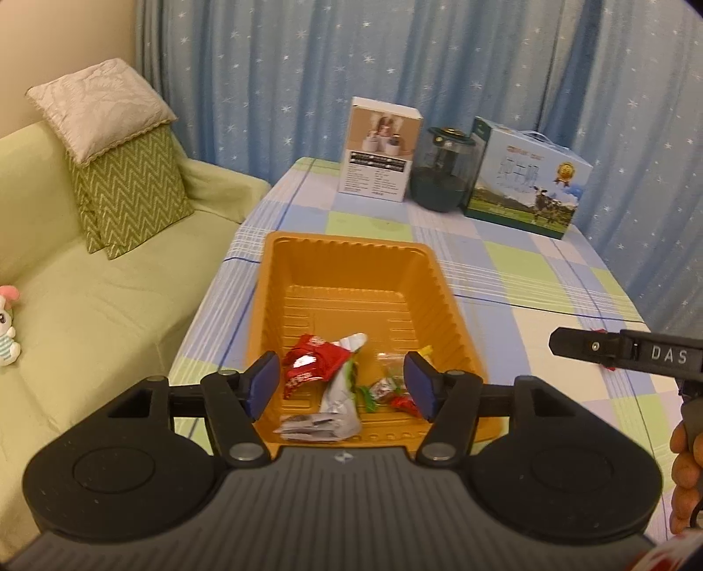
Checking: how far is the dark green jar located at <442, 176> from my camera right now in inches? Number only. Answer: 24.7
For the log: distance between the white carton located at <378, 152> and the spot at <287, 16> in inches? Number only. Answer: 24.7
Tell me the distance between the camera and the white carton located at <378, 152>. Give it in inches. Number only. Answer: 23.3
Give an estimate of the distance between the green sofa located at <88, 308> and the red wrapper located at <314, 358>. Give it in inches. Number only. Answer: 30.7
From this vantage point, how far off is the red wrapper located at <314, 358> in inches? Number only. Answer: 11.8
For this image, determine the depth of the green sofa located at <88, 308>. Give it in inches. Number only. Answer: 27.5
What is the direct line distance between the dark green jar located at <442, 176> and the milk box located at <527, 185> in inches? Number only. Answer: 7.5
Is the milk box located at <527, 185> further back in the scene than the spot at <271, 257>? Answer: Yes.
